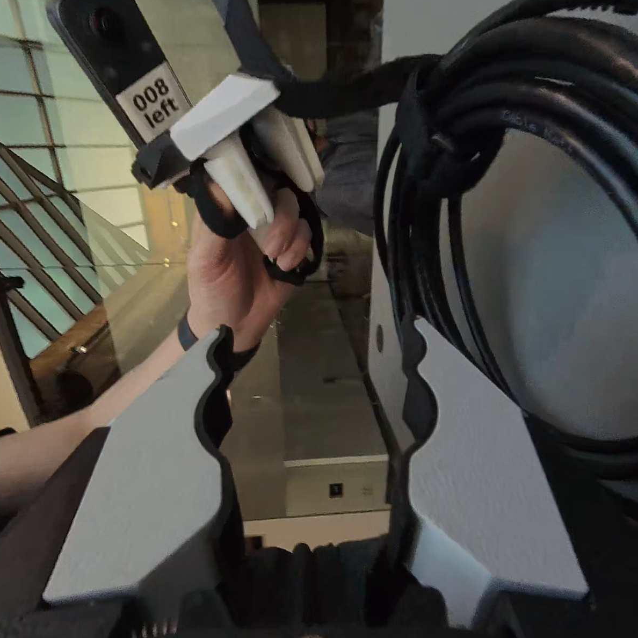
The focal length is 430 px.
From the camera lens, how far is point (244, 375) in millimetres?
2583

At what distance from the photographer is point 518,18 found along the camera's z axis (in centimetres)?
12.1

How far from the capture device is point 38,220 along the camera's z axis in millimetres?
4267

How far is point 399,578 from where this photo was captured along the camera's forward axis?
28.9 centimetres

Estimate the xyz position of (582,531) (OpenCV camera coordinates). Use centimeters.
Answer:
(4.2, 3.5, 6.6)

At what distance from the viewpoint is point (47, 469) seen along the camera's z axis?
39.2cm

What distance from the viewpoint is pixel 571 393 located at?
0.177 m

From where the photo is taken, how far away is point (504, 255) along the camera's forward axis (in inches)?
9.12

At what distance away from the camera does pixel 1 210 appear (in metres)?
2.578

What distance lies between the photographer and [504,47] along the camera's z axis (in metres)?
0.121

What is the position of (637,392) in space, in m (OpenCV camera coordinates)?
(0.107, 0.026, 0.143)

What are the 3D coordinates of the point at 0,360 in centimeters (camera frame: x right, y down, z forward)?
(-173.8, 25.3, 235.2)

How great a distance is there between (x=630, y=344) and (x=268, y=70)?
157 mm
